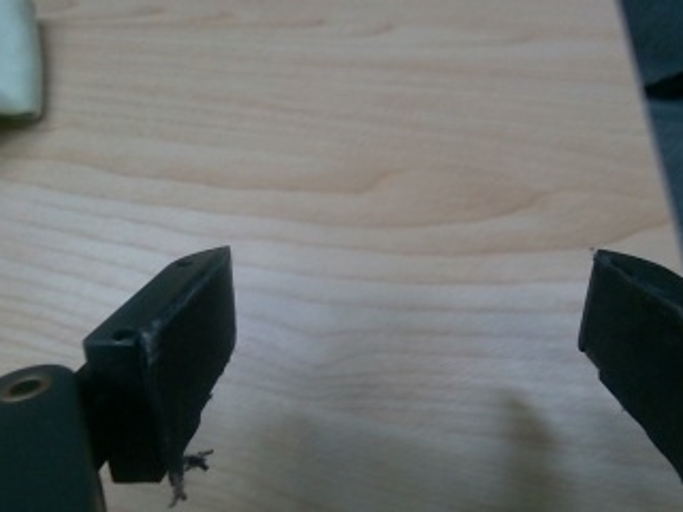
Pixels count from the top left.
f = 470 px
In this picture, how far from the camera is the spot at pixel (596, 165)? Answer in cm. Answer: 16.5 cm
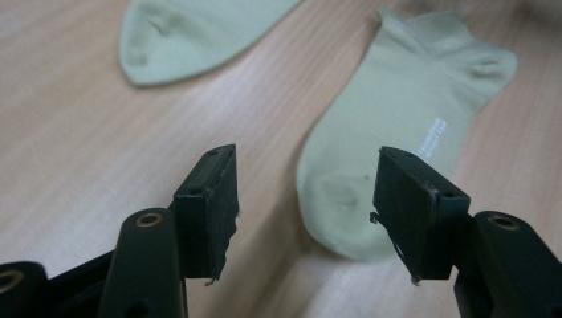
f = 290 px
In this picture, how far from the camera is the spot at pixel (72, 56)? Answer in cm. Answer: 15.8 cm
